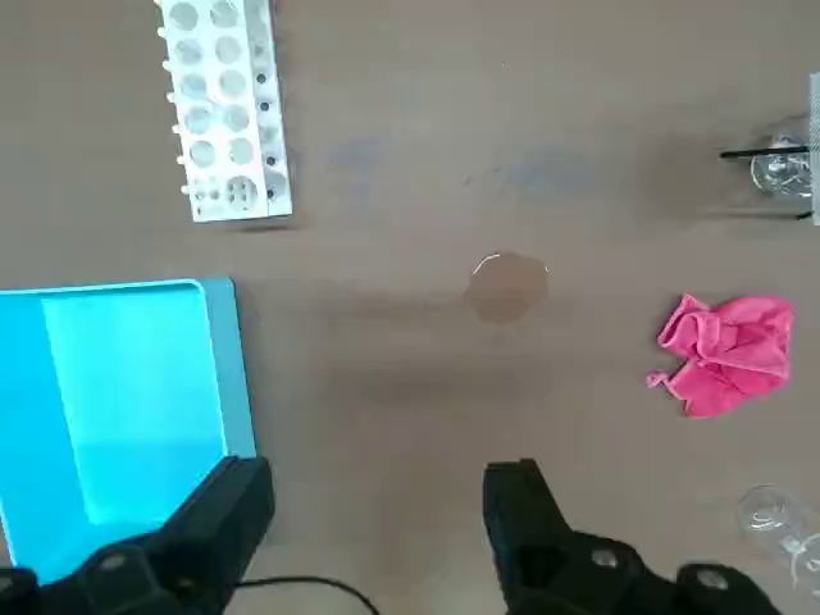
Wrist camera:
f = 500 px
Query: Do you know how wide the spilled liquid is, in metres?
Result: Measured across, the spilled liquid comes to 0.085 m.
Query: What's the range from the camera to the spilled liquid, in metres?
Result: The camera sees the spilled liquid at a depth of 0.562 m.
